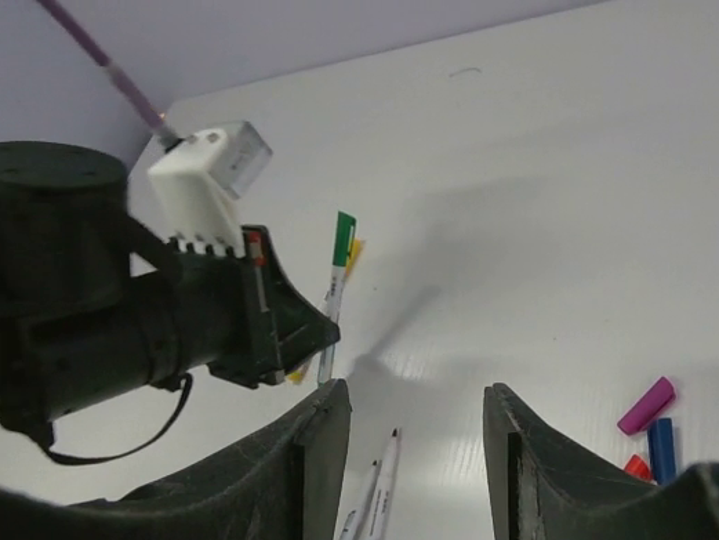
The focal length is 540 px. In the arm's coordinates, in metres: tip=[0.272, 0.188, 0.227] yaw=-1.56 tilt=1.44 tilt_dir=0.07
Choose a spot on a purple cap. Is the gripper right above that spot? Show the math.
Purple cap: pixel (657, 399)
Spot straight below the gripper: (578, 533)
Gap right in the picture: about 0.058 m
Gap up in the picture: about 0.072 m
Picture right, in the arm's axes = (cos(yaw), sin(yaw)) = (cos(-1.56), sin(-1.56)) = (0.011, -1.000)
Picture up, in the arm's axes = (-sin(yaw), cos(yaw)) = (1.000, 0.011)
Move = gap right * picture right + gap up * picture up = 0.058 * (0.011, -1.000) + 0.072 * (1.000, 0.011) = (0.073, -0.057) m
Goal = tip + move = (0.272, 0.188) + (0.073, -0.057) = (0.345, 0.131) m
Length of the move = sqrt(0.073^2 + (-0.057)^2) = 0.093 m
Lined up (within 0.02 m)? 0.093 >= 0.02, so no
